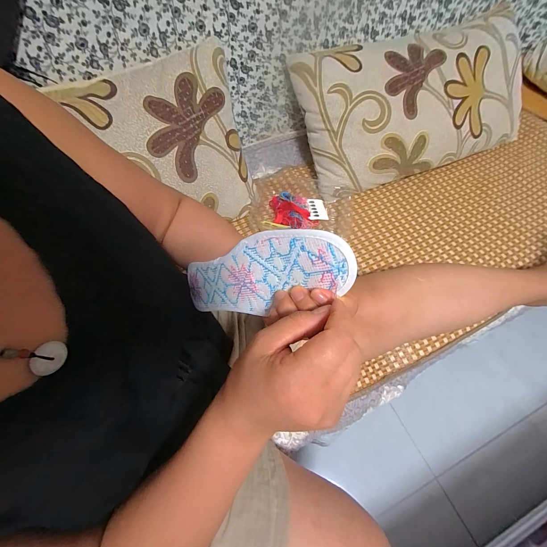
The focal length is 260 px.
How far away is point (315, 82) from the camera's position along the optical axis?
0.596m

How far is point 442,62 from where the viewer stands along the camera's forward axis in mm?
626

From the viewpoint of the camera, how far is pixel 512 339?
103.8 cm

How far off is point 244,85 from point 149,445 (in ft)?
2.335

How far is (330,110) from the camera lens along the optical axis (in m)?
0.604

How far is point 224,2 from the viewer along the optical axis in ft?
1.722

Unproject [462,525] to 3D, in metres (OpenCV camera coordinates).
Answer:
(0.509, 0.681, 0.708)

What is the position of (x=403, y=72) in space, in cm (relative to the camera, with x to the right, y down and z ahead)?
(30.0, -46.5, 60.5)

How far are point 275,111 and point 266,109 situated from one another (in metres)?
0.028

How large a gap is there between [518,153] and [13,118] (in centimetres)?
110.7

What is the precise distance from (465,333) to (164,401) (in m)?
0.584

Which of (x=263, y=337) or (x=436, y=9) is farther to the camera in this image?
(x=436, y=9)

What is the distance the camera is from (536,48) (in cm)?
87.1

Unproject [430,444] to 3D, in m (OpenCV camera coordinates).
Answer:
(0.479, 0.521, 0.798)

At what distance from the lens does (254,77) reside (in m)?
0.616

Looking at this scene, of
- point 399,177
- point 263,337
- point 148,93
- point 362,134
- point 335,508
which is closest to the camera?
point 263,337

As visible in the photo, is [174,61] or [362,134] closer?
[174,61]

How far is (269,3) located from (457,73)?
0.472m

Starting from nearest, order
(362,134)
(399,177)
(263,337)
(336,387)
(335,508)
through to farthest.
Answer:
(336,387) → (263,337) → (335,508) → (362,134) → (399,177)

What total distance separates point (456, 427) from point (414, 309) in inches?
26.67

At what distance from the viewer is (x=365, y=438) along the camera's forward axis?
80.3 centimetres

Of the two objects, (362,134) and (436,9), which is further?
(436,9)

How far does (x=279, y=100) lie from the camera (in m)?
0.668
